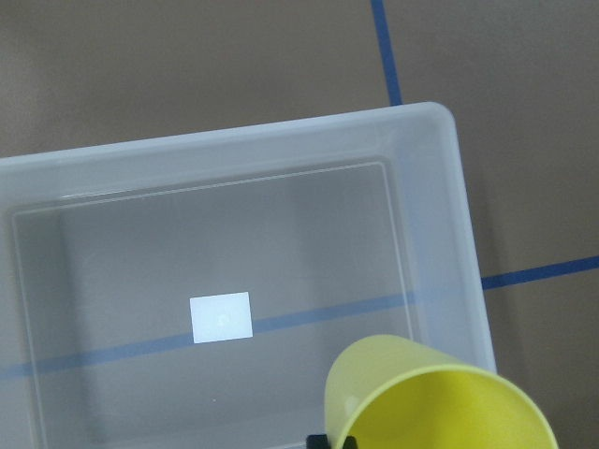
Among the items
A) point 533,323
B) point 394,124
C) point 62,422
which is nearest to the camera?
point 394,124

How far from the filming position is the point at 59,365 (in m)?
0.323

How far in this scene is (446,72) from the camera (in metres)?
0.349

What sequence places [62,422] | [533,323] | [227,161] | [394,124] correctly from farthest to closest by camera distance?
[533,323] > [62,422] > [227,161] > [394,124]

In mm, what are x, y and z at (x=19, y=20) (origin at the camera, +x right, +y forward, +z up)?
(-213, 328, 157)

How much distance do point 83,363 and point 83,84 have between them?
0.210 m

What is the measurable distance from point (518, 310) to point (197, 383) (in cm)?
25.8

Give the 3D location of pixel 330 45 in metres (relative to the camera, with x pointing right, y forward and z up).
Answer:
(0.024, 0.343, 0.143)

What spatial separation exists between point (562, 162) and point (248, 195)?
0.255m

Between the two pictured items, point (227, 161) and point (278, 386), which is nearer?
point (227, 161)

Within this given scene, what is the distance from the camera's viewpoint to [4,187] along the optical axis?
299mm

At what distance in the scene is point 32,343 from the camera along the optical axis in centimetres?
32.2

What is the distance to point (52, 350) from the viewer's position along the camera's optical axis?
0.323 metres

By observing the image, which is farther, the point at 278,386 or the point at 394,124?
the point at 278,386

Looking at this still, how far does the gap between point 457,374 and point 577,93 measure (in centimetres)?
27.9

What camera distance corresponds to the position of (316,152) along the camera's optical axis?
0.310 m

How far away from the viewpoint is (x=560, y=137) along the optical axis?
353mm

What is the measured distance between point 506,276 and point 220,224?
0.755 feet

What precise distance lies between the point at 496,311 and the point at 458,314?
0.311ft

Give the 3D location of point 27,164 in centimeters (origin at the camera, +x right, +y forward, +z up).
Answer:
(-14.9, 23.7, 3.4)

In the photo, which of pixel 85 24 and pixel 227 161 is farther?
pixel 85 24

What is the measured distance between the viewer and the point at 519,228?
0.349m

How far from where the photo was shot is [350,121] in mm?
250
